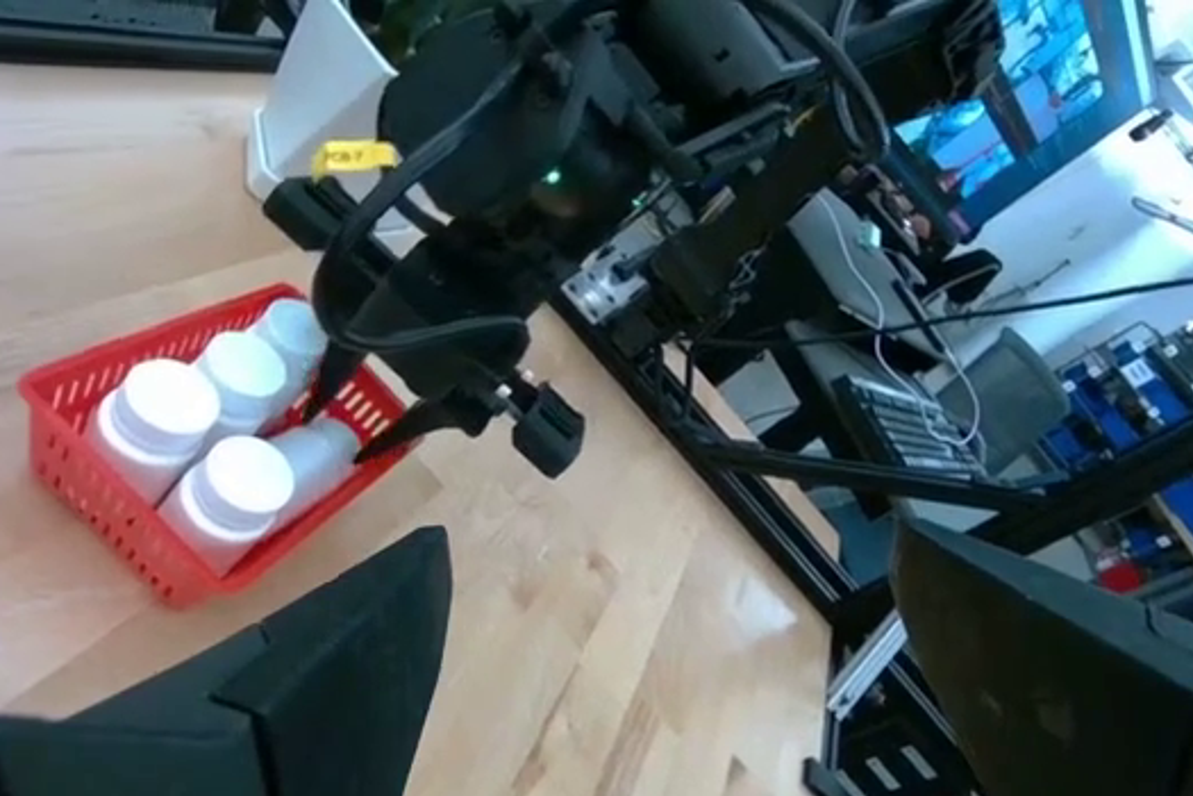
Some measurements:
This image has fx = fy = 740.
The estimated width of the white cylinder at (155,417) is 4.9 centimetres.
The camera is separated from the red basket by 29.1 centimetres.
